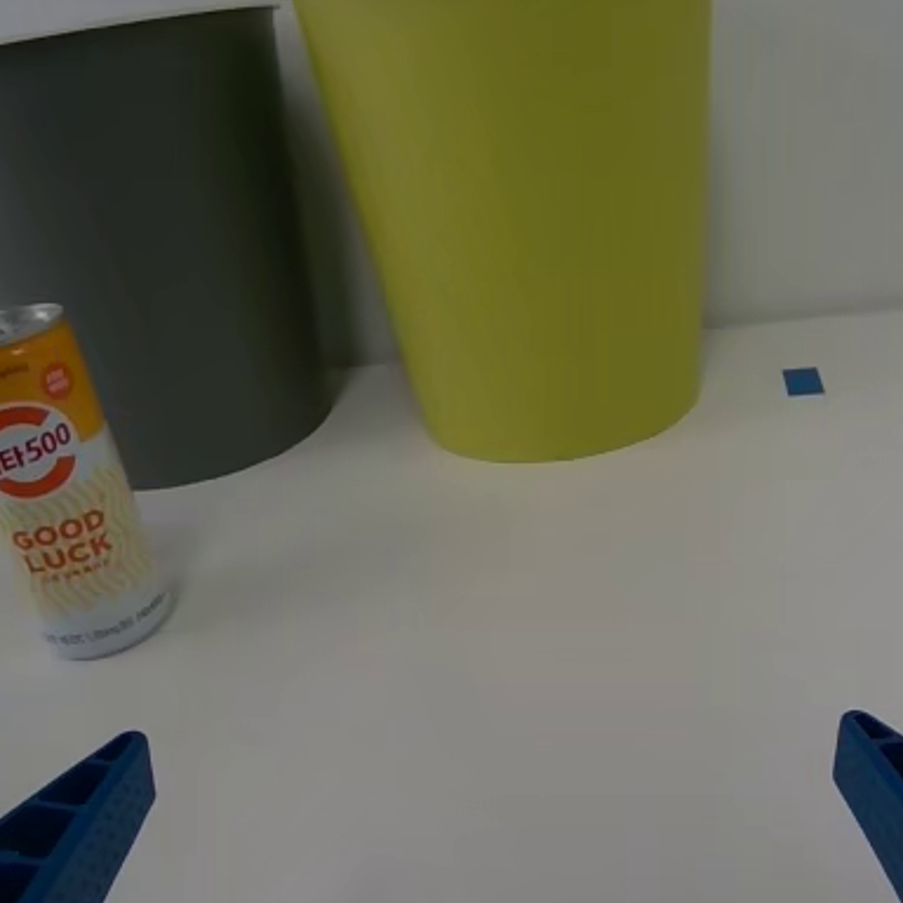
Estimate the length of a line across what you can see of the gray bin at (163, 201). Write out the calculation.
Physical size ≈ 22.8 cm
Edges: (93, 29), (158, 485)
Size in the image = √((158 - 93)² + (485 - 29)²) = 461 px
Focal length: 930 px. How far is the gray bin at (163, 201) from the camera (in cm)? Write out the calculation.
Depth = focal length · physical size / size in the image = 930 · 22.8 / 461 = 46.0 cm
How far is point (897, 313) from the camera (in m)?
0.578
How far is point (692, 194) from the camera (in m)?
0.438
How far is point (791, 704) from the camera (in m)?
0.288
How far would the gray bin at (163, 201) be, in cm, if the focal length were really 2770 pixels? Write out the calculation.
Depth = focal length · physical size / size in the image = 2770 · 22.8 / 461 = 137.0 cm
